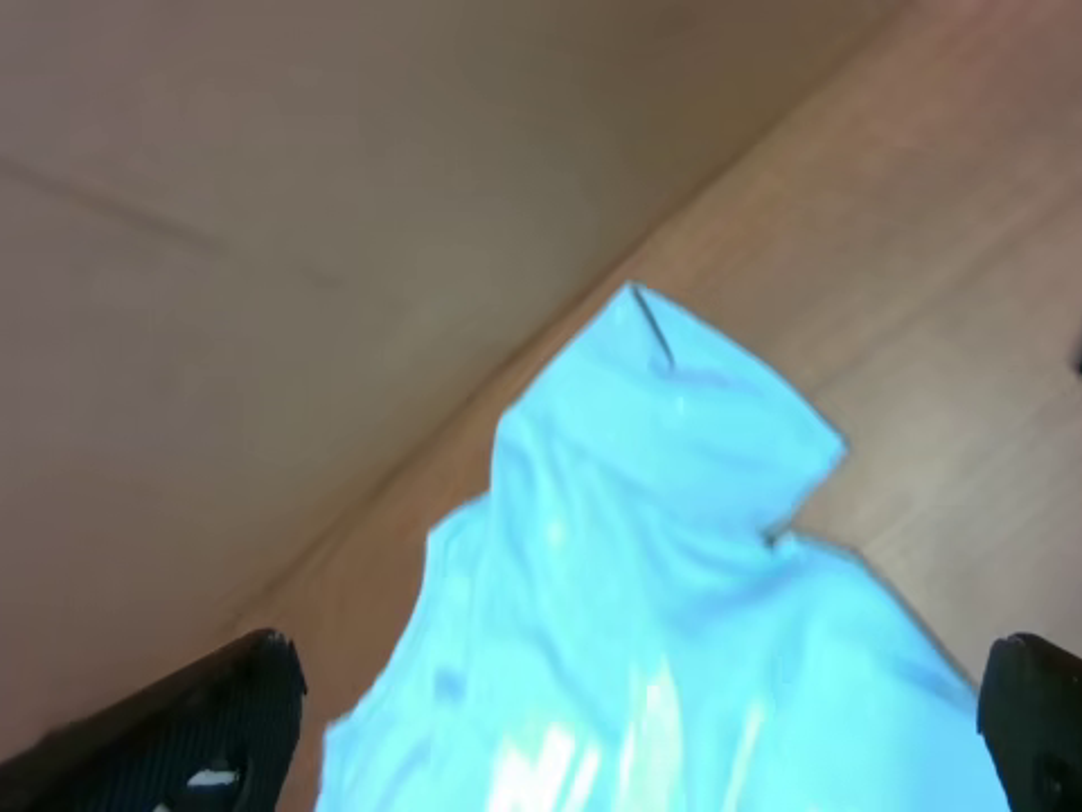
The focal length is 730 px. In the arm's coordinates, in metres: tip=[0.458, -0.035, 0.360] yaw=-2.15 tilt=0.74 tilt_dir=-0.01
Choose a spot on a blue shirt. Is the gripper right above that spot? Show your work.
Blue shirt: pixel (648, 497)
Going straight down, the gripper lands at: (928, 567)
Offset right in the picture: about -0.181 m
Offset up in the picture: about 0.044 m
Picture right, in the arm's axes = (cos(yaw), sin(yaw)) = (cos(-2.15), sin(-2.15)) = (-0.547, -0.837)
Picture up, in the arm's axes = (-sin(yaw), cos(yaw)) = (0.837, -0.547)
Move = offset right * picture right + offset up * picture up = -0.181 * (-0.547, -0.837) + 0.044 * (0.837, -0.547) = (0.136, 0.127) m
Target = tip + move = (0.458, -0.035) + (0.136, 0.127) = (0.594, 0.092) m
Distance to move = sqrt(0.136^2 + 0.127^2) = 0.186 m
Lined up (within 0.02 m)? 0.186 >= 0.02, so no
